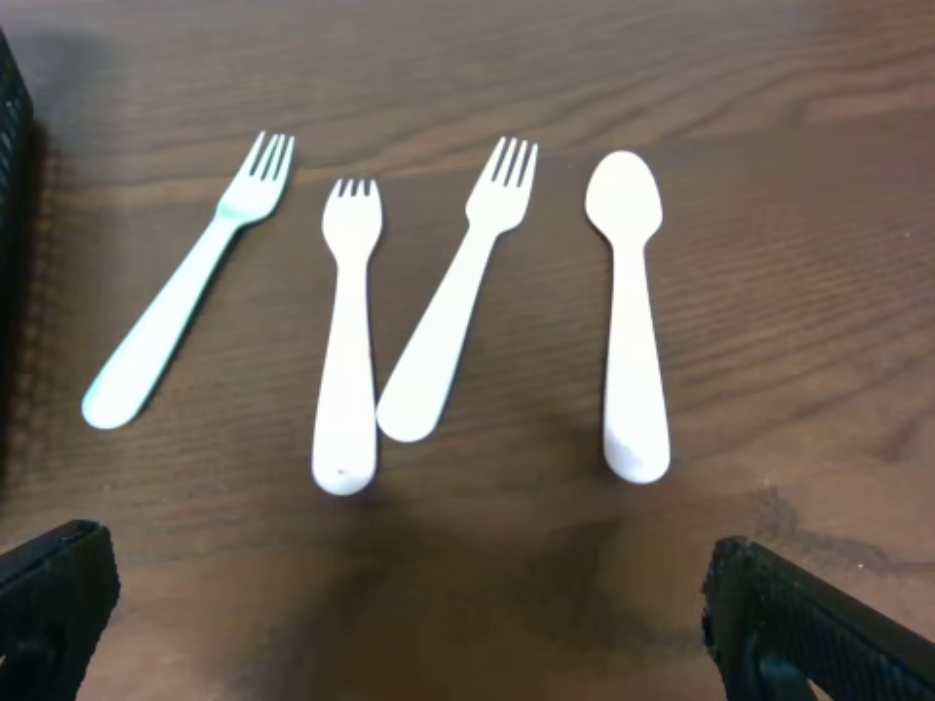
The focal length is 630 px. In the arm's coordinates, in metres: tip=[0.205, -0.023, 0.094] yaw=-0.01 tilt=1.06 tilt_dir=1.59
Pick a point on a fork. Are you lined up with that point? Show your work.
Fork: at (123, 386)
Where the gripper would land if lowered vertically: (424, 688)
Error right in the image ~ -0.110 m
Error up in the image ~ 0.098 m
Image right, in the arm's axes = (cos(yaw), sin(yaw)) = (cos(-0.01), sin(-0.01)) = (1.000, -0.010)
Image up, in the arm's axes = (-sin(yaw), cos(yaw)) = (0.010, 1.000)
Move = error right * image right + error up * image up = -0.110 * (1.000, -0.010) + 0.098 * (0.010, 1.000) = (-0.109, 0.099) m
Goal = tip + move = (0.205, -0.023) + (-0.109, 0.099) = (0.096, 0.076) m
Distance to move = sqrt((-0.109)**2 + 0.099**2) = 0.147 m
Lined up (within 0.02 m)? 0.147 >= 0.02, so no
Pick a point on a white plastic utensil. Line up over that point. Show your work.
White plastic utensil: at (620, 201)
Where the gripper would land if lowered vertically: (424, 688)
Error right in the image ~ 0.091 m
Error up in the image ~ 0.197 m
Image right, in the arm's axes = (cos(yaw), sin(yaw)) = (cos(-0.01), sin(-0.01)) = (1.000, -0.010)
Image up, in the arm's axes = (-sin(yaw), cos(yaw)) = (0.010, 1.000)
Move = error right * image right + error up * image up = 0.091 * (1.000, -0.010) + 0.197 * (0.010, 1.000) = (0.093, 0.196) m
Goal = tip + move = (0.205, -0.023) + (0.093, 0.196) = (0.298, 0.173) m
Distance to move = sqrt(0.093**2 + 0.196**2) = 0.217 m
Lined up already (within 0.02 m)? 0.217 >= 0.02, so no
